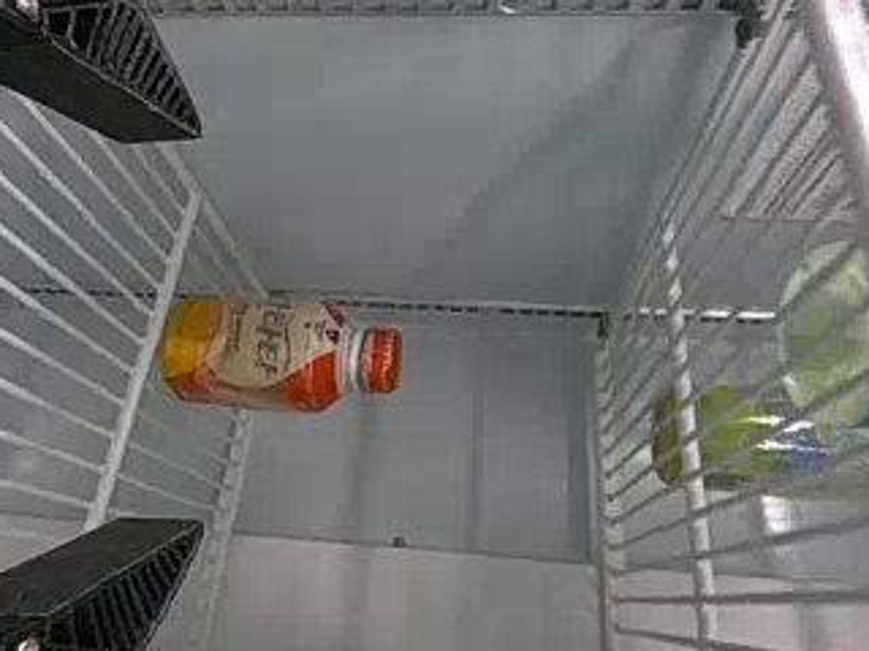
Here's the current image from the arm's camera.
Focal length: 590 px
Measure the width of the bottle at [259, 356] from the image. 5.8 centimeters
